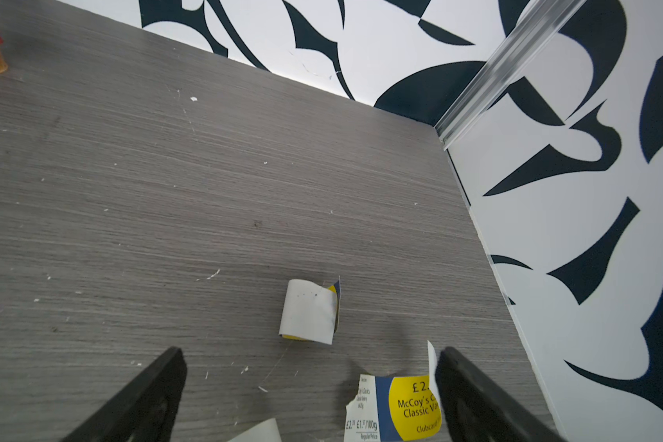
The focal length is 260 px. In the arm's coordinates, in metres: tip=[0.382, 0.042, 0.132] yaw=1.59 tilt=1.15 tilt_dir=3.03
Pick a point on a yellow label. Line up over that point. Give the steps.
Yellow label: pixel (414, 406)
Where the gripper would land: (268, 394)
Error right in the picture ≈ 0.112 m
Error up in the picture ≈ -0.004 m
Picture right, in the arm's axes = (cos(yaw), sin(yaw)) = (cos(1.59), sin(1.59)) = (-0.019, 1.000)
Picture up, in the arm's axes = (-sin(yaw), cos(yaw)) = (-1.000, -0.019)
Move = error right · picture right + error up · picture up = 0.112 · (-0.019, 1.000) + (-0.004) · (-1.000, -0.019) = (0.002, 0.112) m
Goal = tip + move = (0.382, 0.042) + (0.002, 0.112) = (0.384, 0.154) m
Length of the move = √(0.002² + 0.112²) = 0.112 m
Lined up already (within 0.02 m)? 0.112 ≥ 0.02, so no
